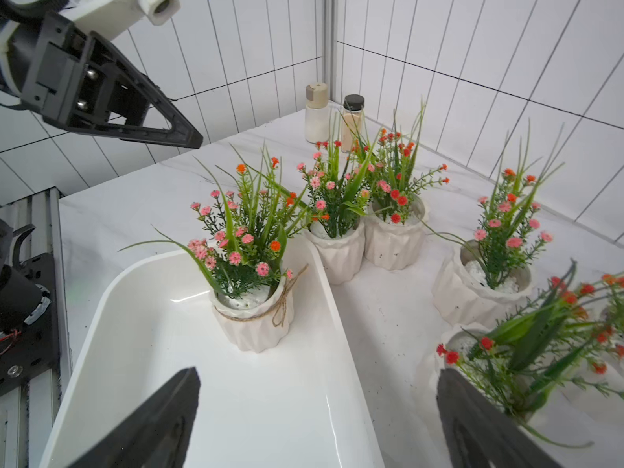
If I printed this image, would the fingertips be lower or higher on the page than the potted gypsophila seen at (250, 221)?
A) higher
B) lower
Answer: B
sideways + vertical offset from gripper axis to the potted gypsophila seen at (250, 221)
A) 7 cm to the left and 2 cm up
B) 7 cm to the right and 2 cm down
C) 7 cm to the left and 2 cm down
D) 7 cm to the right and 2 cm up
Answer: C
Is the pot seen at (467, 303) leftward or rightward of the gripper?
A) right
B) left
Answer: A
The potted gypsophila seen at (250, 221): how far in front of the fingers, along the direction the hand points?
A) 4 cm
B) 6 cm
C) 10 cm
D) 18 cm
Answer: D
